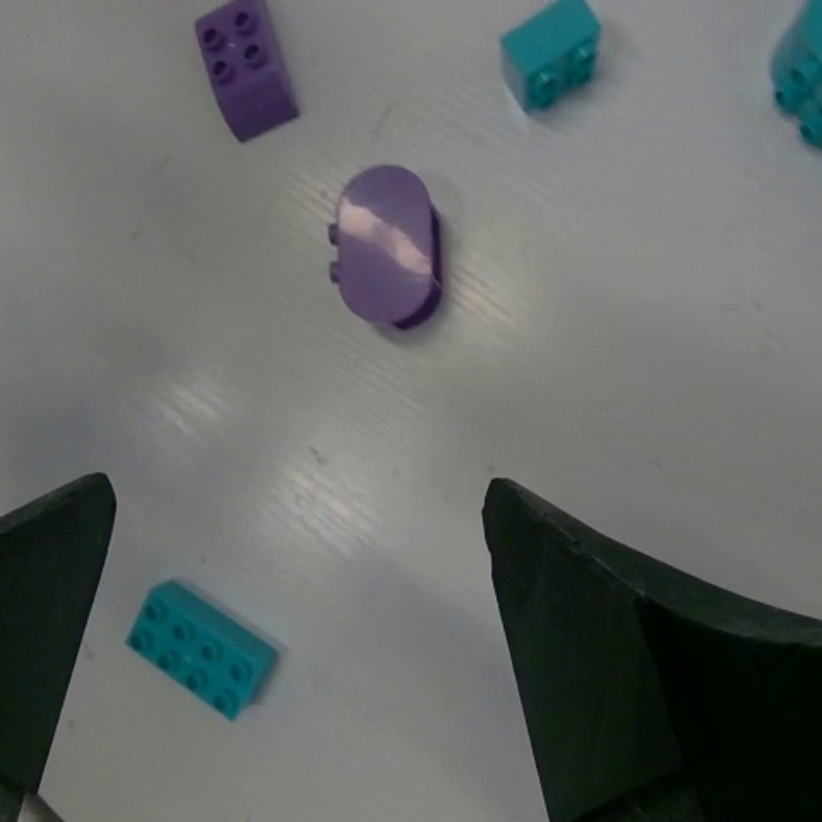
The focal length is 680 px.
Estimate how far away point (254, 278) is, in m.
0.314
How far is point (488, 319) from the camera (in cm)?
28.3
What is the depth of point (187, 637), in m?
0.303
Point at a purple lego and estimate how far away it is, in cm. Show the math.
Location: (250, 84)
Opposite edges: (211, 79), (281, 57)
Span in the image = √((281 - 211)² + (79 - 57)²) = 73 px
True span ≈ 3.2 cm
Depth = focal length · true span / span in the image = 680 · 3.2 / 73 = 29.8 cm
